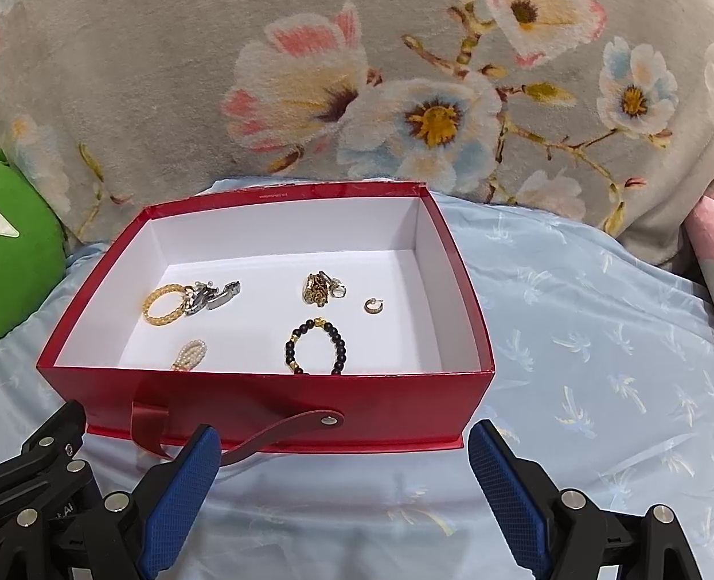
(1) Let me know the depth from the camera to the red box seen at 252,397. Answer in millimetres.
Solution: 193 mm
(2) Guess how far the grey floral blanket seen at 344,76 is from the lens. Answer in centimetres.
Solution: 36.0 cm
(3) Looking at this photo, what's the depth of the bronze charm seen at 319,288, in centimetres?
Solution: 35.5 cm
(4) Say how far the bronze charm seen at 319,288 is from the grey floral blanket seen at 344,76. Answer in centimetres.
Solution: 25.0 cm
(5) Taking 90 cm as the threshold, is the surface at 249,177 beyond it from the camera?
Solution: no
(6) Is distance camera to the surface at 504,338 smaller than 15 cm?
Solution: no
